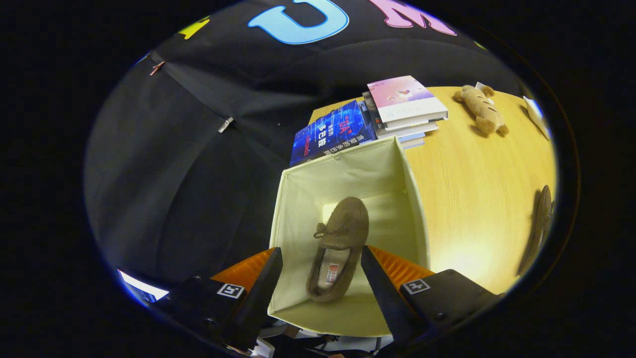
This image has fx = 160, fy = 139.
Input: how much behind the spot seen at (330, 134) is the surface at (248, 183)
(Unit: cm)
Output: ~40.5 cm
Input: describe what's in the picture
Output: A fisheye view of a gripper over an open cream bin holding a brown shoe, with books and a plush toy on a wooden table and a black cloth behind.
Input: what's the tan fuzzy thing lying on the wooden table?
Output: a stuffed animal toy
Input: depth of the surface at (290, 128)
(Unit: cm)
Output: ~89.1 cm
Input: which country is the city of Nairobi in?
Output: Kenya
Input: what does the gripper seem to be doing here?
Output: putting a shoe in or taking it out of a bin
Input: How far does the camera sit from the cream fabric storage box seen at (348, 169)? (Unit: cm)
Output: ~27.1 cm
